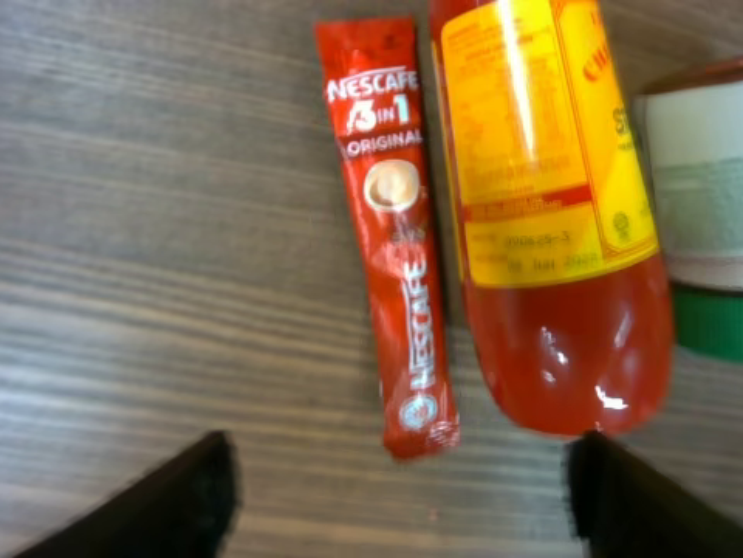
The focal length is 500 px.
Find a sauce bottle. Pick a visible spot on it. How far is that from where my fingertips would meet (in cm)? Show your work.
Where the fingertips would meet: pixel (404, 458), depth ≈ 9.5 cm
Sauce bottle: pixel (558, 248), depth ≈ 12.6 cm
Forward = object depth - fingertip depth = 12.6 - 9.5 = 3.1 cm
Right of the fingertips ≈ 3.8 cm
Down from the fingertips ≈ -4.1 cm
Total distance = √(forward² + right² + down²) = √(3.1² + 3.8² + (-4.1)²) = 6.4 cm
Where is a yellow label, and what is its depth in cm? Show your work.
Position in the image: (551, 196)
Opposite edges: (455, 158), (626, 121)
Size in pixels = √((626 - 455)² + (158 - 121)²) = 175 px
Actual size ≈ 4.5 cm
Distance = focal length · actual size / size in pixels = 500 · 4.5 / 175 = 12.9 cm
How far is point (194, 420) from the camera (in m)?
0.19
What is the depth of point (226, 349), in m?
0.18
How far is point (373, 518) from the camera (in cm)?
21.2
